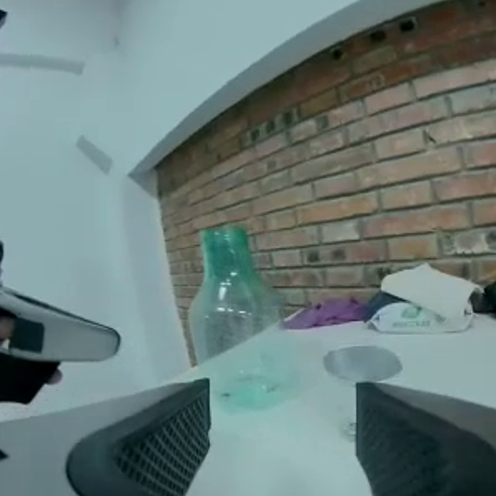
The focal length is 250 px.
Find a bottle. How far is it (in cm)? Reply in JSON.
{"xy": [230, 303], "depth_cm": 29.5}
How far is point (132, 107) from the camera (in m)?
1.034
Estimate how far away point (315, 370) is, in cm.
37.9
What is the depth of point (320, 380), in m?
0.348
